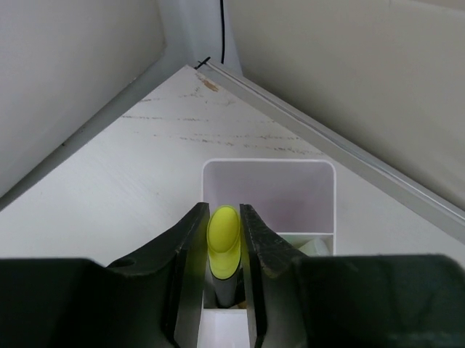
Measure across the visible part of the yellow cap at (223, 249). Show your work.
True size ≈ 3.4 cm
Opposite edges: (223, 206), (223, 278)
Size in the image = 278 - 206 = 72 px
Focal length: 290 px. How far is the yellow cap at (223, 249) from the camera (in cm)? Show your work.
Depth = focal length * true size / size in the image = 290 * 3.4 / 72 = 13.7 cm
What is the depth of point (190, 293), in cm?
10.3
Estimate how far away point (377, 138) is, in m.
0.362
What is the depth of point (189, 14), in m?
0.514
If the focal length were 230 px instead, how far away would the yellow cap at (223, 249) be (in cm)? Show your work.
Depth = focal length * true size / size in the image = 230 * 3.4 / 72 = 10.9 cm
